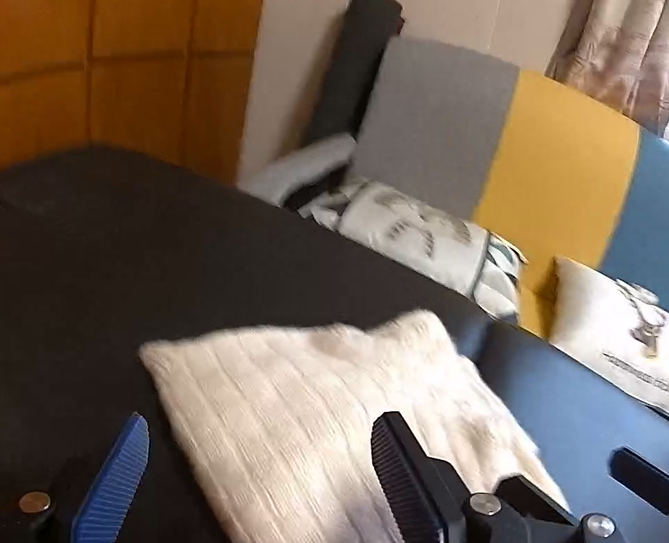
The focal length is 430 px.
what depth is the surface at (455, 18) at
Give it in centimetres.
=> I'd estimate 121.7 centimetres.
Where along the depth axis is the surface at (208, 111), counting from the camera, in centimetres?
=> About 133.3 centimetres from the camera.
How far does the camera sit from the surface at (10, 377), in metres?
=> I'd say 0.290 metres.
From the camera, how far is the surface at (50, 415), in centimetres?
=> Around 27.7 centimetres.
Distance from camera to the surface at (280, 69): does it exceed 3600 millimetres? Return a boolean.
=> false
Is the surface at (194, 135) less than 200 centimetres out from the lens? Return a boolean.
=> true
